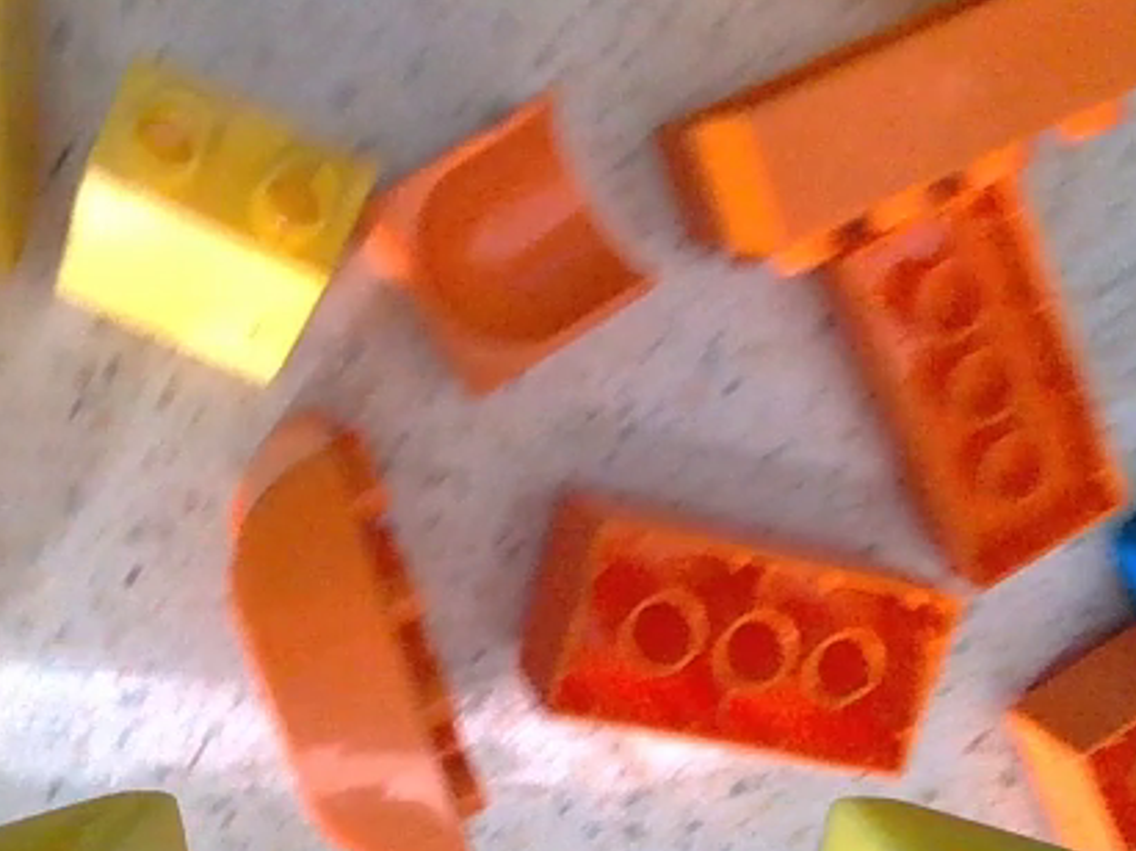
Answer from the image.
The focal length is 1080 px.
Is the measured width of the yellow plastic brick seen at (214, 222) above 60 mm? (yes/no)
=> no
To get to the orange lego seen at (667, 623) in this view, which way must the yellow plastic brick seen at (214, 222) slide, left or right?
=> right
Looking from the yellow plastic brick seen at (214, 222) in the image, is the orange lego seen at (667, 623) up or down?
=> down
